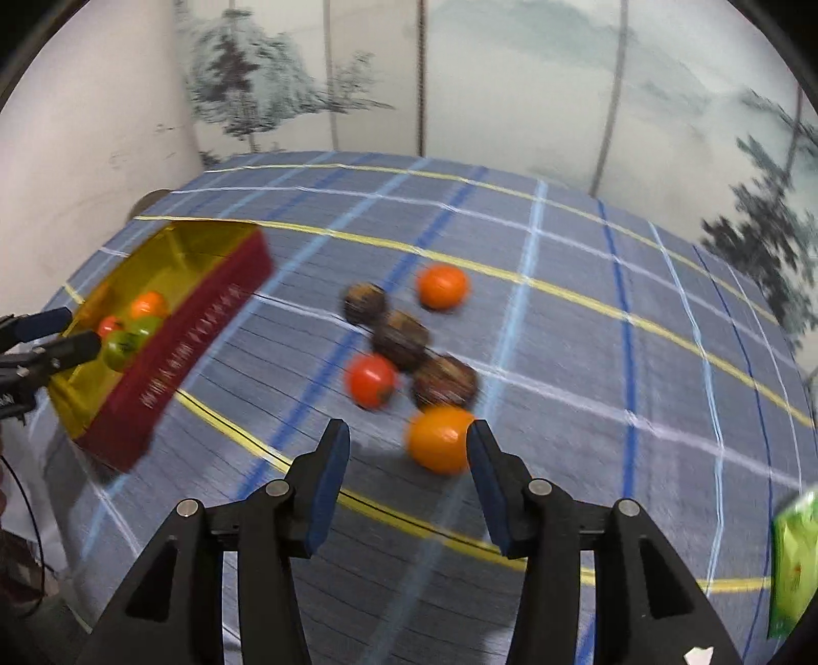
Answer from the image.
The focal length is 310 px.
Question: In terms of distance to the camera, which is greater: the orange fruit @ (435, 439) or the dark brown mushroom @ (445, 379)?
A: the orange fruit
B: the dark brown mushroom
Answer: B

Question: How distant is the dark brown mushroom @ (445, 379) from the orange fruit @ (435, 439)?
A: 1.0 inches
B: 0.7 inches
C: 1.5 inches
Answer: C

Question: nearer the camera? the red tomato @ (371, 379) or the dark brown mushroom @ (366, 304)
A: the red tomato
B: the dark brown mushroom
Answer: A

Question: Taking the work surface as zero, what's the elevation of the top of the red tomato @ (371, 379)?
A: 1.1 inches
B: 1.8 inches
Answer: A

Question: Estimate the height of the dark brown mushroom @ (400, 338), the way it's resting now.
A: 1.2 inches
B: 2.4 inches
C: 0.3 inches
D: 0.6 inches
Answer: A

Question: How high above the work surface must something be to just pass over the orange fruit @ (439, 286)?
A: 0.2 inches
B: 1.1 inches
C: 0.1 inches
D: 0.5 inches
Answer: B

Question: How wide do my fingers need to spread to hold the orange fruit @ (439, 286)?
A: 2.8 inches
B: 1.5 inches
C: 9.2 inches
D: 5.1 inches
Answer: B

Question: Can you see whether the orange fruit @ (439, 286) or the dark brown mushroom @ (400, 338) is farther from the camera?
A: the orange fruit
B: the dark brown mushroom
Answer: A

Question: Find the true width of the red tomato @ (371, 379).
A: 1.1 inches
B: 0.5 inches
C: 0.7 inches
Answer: A

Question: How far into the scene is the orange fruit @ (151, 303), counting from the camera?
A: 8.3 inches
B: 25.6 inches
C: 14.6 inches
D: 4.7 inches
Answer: A

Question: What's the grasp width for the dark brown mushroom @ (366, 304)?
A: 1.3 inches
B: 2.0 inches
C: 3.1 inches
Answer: A

